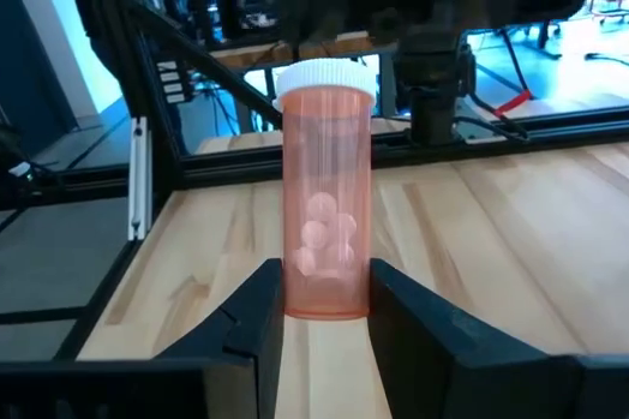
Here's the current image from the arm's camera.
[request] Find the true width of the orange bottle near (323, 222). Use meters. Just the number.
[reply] 0.022
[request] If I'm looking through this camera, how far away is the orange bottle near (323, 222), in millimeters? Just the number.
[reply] 92
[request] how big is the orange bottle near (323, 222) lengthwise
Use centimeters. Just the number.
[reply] 5.5
